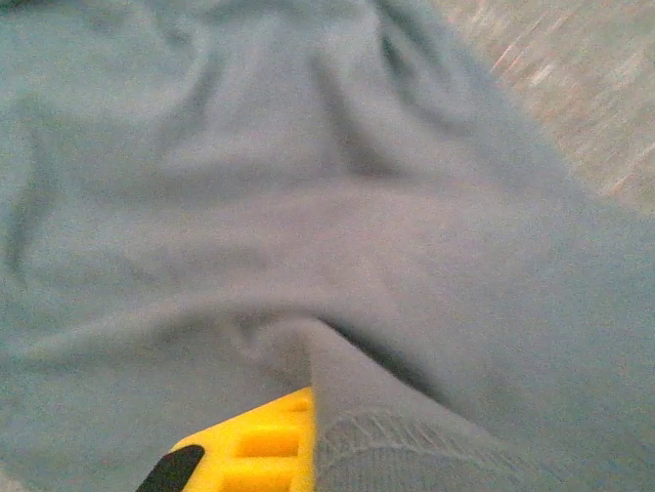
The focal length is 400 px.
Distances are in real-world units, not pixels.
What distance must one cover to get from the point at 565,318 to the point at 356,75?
21.1 cm

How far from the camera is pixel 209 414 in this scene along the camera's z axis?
0.20 metres

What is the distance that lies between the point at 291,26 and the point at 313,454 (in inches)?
12.78

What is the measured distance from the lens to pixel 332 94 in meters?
0.28

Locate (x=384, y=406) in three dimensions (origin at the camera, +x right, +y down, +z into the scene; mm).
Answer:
(12, 30, 76)

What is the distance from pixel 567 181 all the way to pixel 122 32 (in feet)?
1.11

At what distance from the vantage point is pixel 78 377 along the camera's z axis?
201 mm

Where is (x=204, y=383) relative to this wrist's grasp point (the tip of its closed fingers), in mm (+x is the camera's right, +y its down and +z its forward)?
(-61, 34, 108)

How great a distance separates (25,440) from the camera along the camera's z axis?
0.19 meters

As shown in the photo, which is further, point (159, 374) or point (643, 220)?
point (643, 220)

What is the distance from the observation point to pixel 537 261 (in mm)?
237

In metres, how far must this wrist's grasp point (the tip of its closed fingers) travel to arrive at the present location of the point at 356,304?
0.13

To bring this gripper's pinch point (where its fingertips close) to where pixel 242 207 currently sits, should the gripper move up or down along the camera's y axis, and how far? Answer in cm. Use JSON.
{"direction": "up", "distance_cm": 5.9}

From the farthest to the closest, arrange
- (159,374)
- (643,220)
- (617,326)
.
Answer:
(643,220)
(617,326)
(159,374)

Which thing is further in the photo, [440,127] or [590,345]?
[440,127]

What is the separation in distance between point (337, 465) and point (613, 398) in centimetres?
21.5

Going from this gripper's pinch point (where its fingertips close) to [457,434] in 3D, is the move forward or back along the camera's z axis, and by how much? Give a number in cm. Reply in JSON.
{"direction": "back", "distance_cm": 2.8}

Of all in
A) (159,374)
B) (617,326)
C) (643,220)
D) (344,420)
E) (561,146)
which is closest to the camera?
(344,420)

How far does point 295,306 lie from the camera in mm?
220

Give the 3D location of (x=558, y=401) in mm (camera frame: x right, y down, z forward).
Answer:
(121, 79, 205)

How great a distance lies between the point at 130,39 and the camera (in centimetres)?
29.9

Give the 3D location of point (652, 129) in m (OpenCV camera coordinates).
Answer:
(0.235, -0.083, 0.284)

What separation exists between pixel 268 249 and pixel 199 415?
0.09 meters

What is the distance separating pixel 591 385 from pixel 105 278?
26.8 centimetres

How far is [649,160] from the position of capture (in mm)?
272

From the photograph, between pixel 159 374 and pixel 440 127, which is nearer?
pixel 159 374

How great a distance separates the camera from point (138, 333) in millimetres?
211
